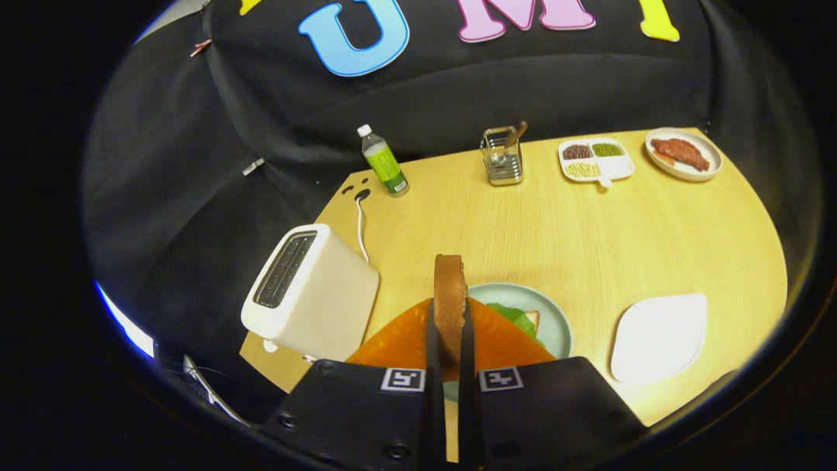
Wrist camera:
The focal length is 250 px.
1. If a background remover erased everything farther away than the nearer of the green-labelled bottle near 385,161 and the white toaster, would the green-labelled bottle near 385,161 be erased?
Yes.
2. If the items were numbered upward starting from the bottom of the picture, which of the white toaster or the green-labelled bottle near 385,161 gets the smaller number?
The white toaster.
